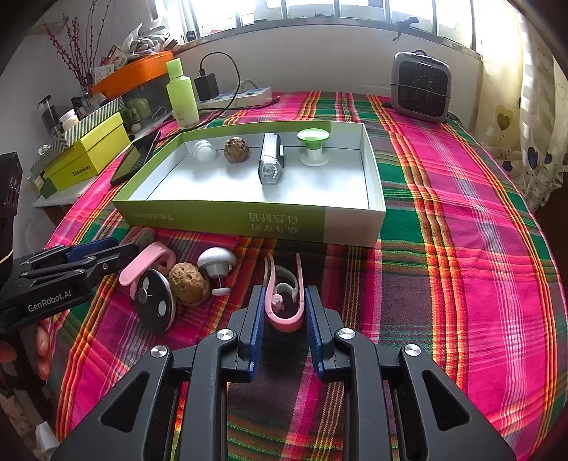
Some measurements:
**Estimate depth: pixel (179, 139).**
25.8 centimetres.

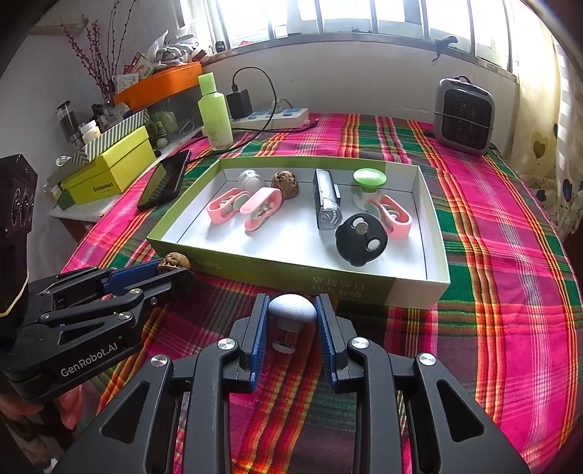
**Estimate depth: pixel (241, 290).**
17.2 centimetres.

